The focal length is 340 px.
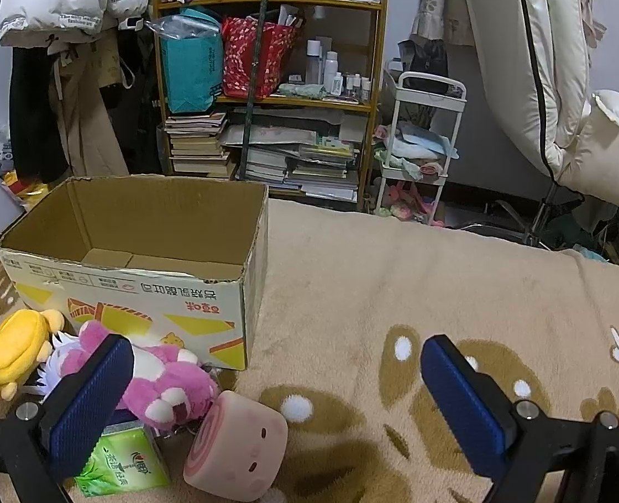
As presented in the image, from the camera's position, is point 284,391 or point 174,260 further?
point 174,260

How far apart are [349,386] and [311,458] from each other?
0.077 meters

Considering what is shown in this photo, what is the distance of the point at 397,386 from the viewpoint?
0.977 feet

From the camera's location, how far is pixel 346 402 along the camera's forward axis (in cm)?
28.3

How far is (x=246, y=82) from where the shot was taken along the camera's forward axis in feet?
3.048

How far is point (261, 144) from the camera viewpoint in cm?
107.7

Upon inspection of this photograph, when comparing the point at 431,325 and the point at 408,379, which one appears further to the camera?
the point at 431,325

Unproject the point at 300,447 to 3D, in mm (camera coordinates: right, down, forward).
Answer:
(-4, 161, 248)

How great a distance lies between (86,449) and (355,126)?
3.746 feet

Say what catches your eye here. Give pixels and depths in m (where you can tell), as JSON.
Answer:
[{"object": "green tissue pack", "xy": [125, 467], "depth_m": 0.183}, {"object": "white trolley", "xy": [423, 149], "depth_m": 0.921}, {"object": "pink plush bear", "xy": [169, 384], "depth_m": 0.216}, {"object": "pink roll-shaped cushion", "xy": [238, 448], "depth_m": 0.197}, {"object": "cream chair", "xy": [556, 66]}, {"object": "yellow plush", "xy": [14, 354], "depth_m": 0.193}]

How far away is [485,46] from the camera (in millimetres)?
793

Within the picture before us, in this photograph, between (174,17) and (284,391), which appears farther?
(174,17)

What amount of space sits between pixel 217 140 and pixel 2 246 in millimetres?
901

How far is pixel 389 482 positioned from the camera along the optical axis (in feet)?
0.743

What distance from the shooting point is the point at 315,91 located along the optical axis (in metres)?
0.962

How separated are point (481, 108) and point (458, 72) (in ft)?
0.585

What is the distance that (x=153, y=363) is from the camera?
0.225m

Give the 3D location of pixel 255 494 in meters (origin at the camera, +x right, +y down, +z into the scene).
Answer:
(-0.033, 0.171, 0.192)
